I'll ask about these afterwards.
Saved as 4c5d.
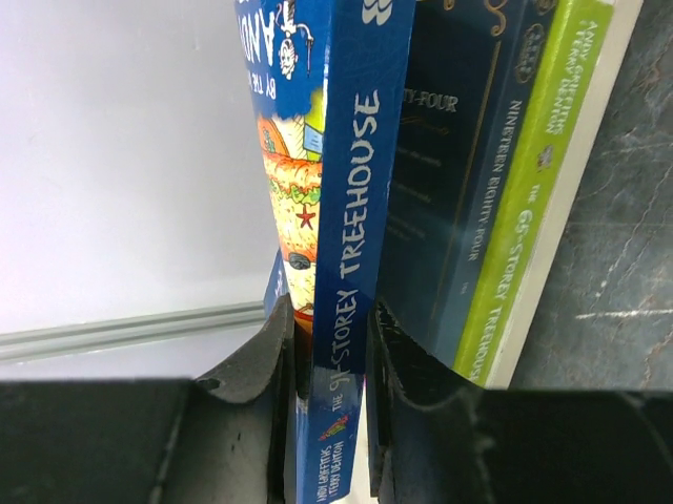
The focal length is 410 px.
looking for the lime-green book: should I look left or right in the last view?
Right.
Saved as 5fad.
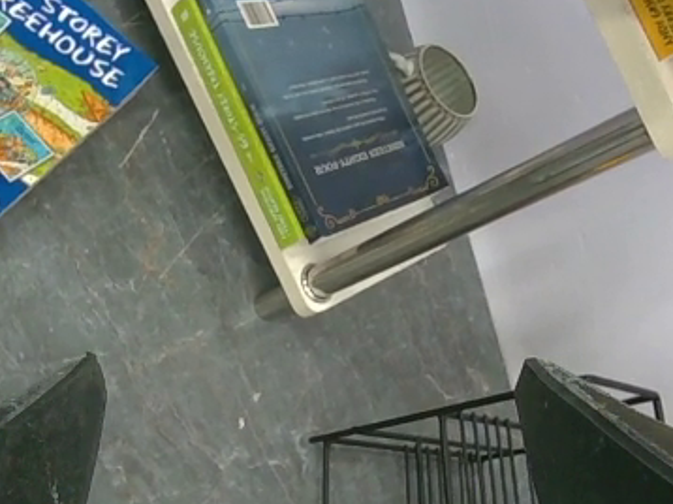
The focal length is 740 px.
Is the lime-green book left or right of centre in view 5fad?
Left.
